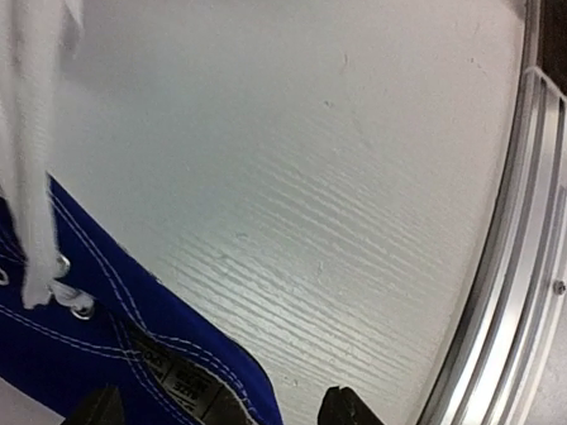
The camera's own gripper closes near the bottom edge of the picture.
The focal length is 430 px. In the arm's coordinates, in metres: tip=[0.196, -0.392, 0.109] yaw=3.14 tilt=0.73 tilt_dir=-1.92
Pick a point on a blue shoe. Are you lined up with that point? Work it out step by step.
Blue shoe: pixel (203, 414)
Spot straight below the gripper: (187, 368)
Error right in the image: about 0.007 m
Error up in the image: about -0.019 m
Image right, in the arm's axes = (cos(yaw), sin(yaw)) = (cos(3.14), sin(3.14)) = (-1.000, 0.002)
Image up, in the arm's axes = (-sin(yaw), cos(yaw)) = (-0.002, -1.000)
Move = error right * image right + error up * image up = 0.007 * (-1.000, 0.002) + (-0.019) * (-0.002, -1.000) = (-0.007, 0.019) m
Goal = tip + move = (0.196, -0.392) + (-0.007, 0.019) = (0.189, -0.373) m
Distance to move = sqrt((-0.007)^2 + 0.019^2) = 0.02025 m
Lined up (within 0.02 m)? 0.02025 >= 0.02, so no
